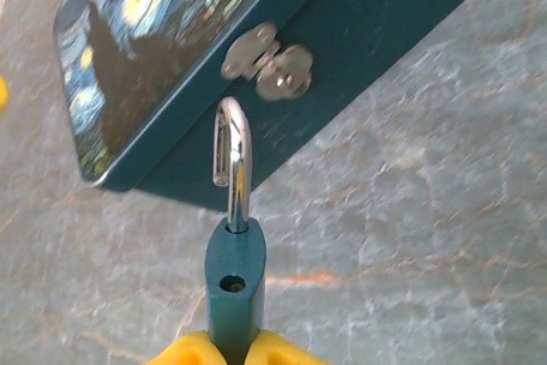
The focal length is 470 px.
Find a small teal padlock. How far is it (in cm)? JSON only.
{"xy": [236, 252], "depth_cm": 9.1}
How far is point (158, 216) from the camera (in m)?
0.274
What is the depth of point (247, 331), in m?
0.085
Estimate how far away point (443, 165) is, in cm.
16.8
